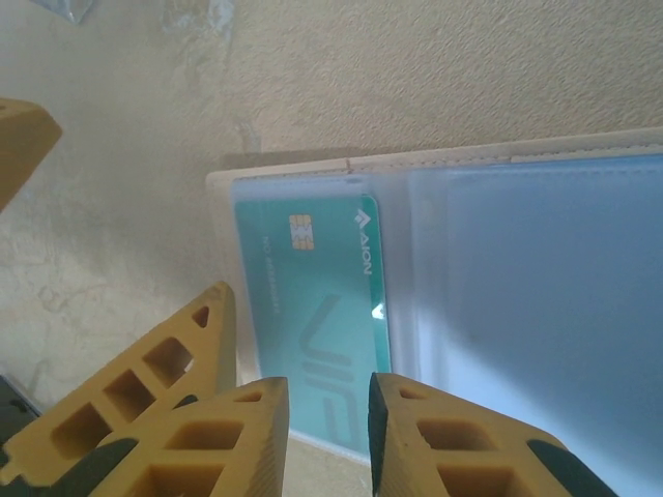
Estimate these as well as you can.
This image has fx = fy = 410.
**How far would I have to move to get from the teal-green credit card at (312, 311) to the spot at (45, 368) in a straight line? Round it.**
32 cm

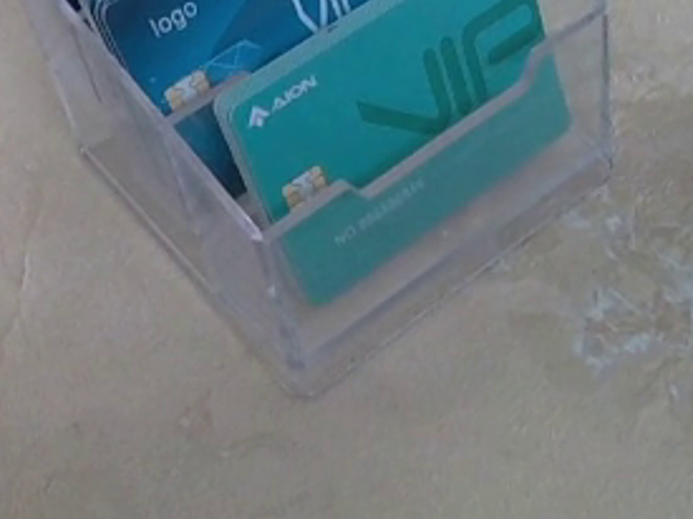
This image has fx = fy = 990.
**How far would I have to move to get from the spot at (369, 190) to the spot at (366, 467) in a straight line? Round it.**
6 cm

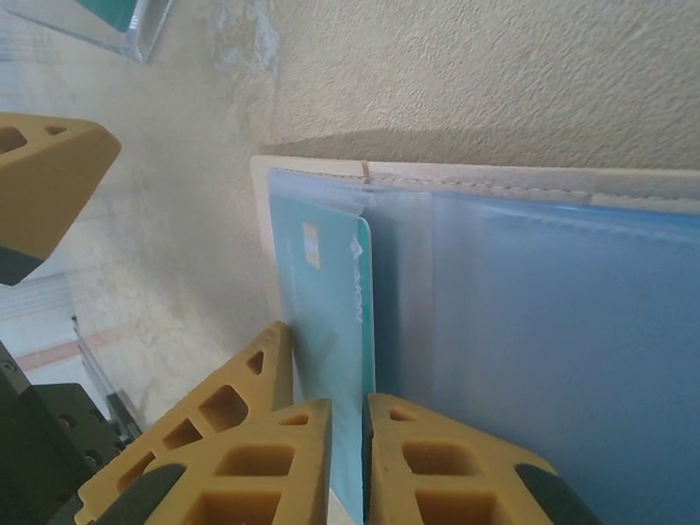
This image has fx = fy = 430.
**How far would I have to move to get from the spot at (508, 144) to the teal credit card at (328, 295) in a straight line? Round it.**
6 cm

